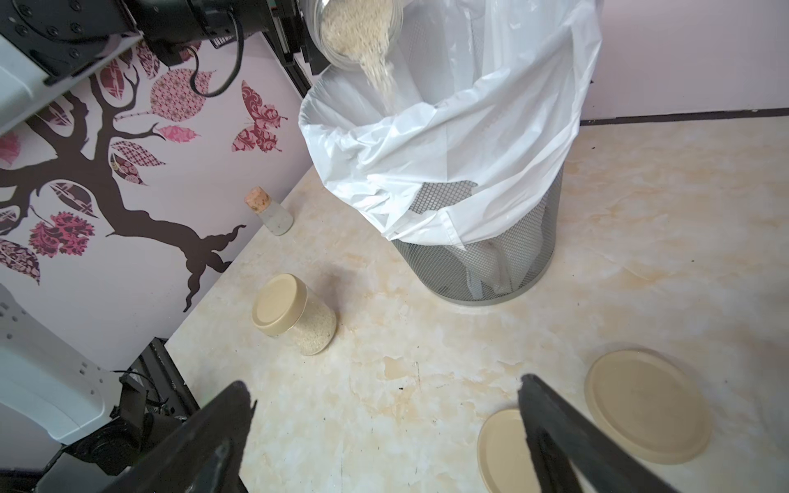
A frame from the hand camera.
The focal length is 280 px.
Q: If this camera image were flipped horizontally twice, which side of the corked bottle at (277,220) would the round beige lid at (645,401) be on: right or left?
A: Right
Q: Is pulling the round beige lid to the left in the photo a way to move it away from the corked bottle at (277,220)?
A: No
